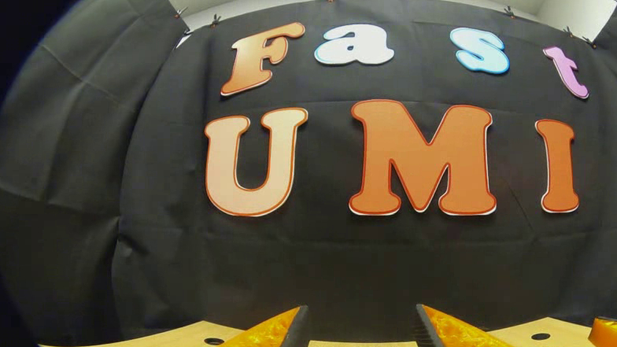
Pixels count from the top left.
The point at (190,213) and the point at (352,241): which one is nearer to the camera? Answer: The point at (352,241).
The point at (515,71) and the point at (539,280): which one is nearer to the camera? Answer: The point at (539,280).
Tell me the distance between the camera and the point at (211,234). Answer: Approximately 64.2 centimeters.
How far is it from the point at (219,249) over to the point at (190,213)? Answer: Approximately 15.4 centimeters.
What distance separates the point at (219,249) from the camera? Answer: Approximately 63.0 centimeters.
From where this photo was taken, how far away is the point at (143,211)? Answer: Approximately 62.2 centimeters.
